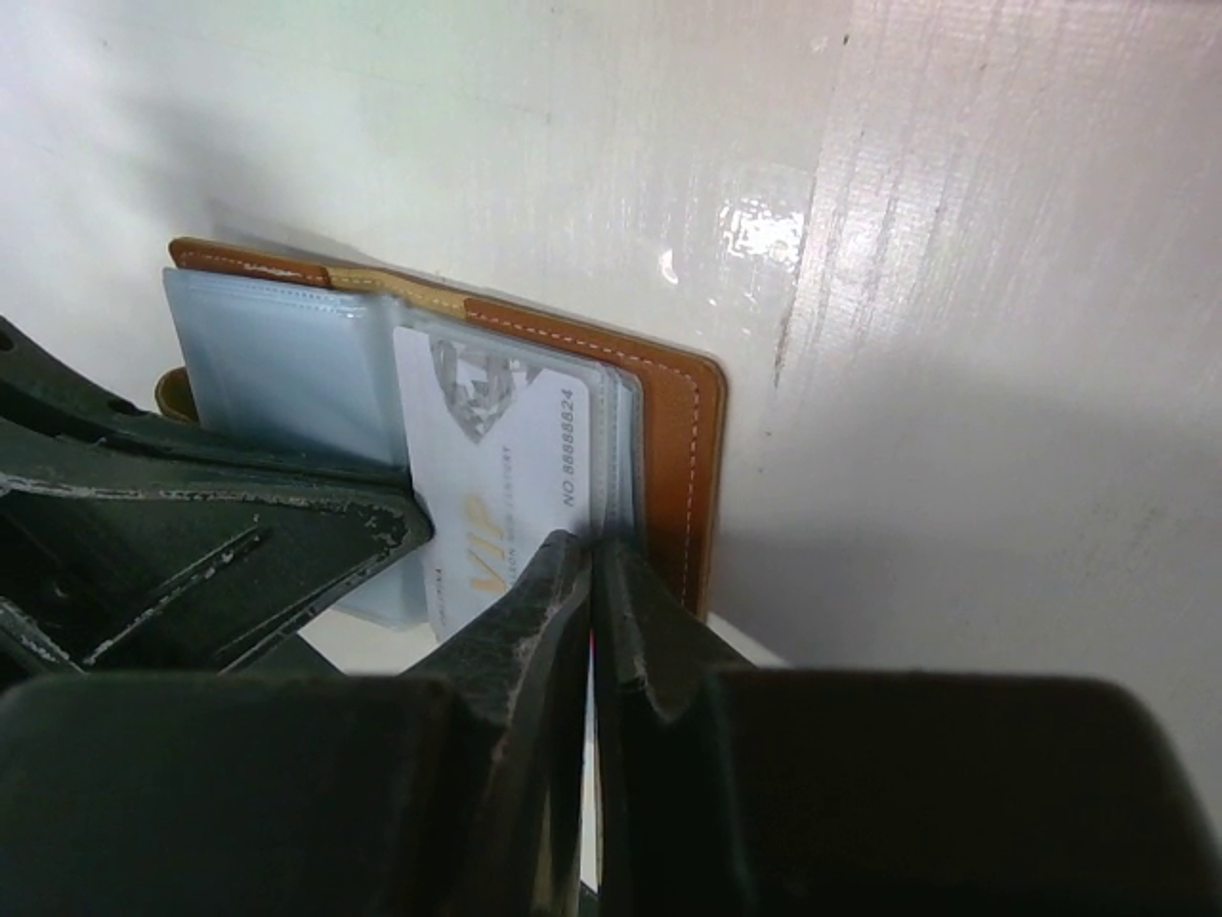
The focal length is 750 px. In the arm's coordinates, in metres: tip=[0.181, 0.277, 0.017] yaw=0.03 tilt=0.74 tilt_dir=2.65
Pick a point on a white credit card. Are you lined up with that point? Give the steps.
White credit card: pixel (501, 469)
Going straight down, the gripper lands at: (615, 530)
Error right in the image ≈ -0.025 m
Error up in the image ≈ 0.009 m
Image right, in the arm's axes = (cos(yaw), sin(yaw)) = (cos(0.03), sin(0.03)) = (1.000, 0.030)
Image up, in the arm's axes = (-sin(yaw), cos(yaw)) = (-0.030, 1.000)
Move = error right × image right + error up × image up = -0.025 × (1.000, 0.030) + 0.009 × (-0.030, 1.000) = (-0.025, 0.008) m
Goal = tip + move = (0.181, 0.277) + (-0.025, 0.008) = (0.156, 0.285) m
Distance to move = √((-0.025)² + 0.008²) = 0.026 m
Lined up (within 0.02 m)? 0.026 ≥ 0.02, so no
